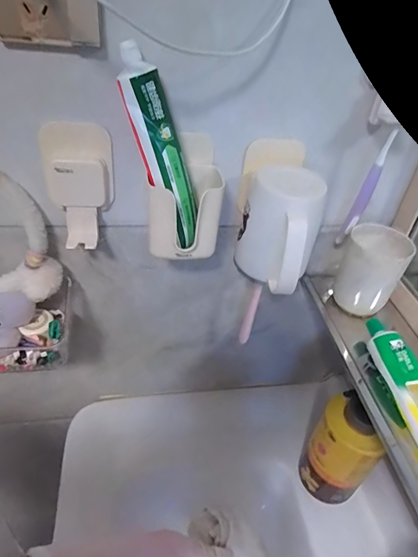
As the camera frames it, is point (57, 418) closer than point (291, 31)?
No

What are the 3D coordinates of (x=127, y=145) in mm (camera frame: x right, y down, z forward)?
(-85, -139, 408)

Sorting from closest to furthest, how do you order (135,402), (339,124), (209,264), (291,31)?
(291,31) < (339,124) < (209,264) < (135,402)

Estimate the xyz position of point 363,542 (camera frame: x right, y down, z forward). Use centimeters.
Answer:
(22.3, 38.0, 56.4)

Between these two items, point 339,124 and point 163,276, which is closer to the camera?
point 339,124

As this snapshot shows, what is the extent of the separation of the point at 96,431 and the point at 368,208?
20.50 inches

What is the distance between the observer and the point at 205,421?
643mm

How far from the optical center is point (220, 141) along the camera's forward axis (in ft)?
1.372

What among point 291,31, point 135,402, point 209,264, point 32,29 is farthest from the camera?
point 135,402

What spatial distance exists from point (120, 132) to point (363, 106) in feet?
0.857

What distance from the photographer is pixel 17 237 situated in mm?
448

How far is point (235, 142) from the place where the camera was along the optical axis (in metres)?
0.425

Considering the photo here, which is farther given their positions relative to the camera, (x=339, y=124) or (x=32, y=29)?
(x=339, y=124)

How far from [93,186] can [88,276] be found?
0.131 metres

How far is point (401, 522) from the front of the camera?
554mm

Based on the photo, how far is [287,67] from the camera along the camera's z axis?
1.267 ft

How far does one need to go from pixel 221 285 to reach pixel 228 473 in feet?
1.047

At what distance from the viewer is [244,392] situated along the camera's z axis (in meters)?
0.677

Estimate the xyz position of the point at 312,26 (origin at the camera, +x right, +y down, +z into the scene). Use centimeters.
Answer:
(9.7, -23.7, 36.8)

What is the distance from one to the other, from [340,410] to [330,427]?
0.026 metres

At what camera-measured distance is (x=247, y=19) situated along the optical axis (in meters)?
0.352

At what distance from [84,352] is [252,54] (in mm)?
458

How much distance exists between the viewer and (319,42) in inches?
14.90
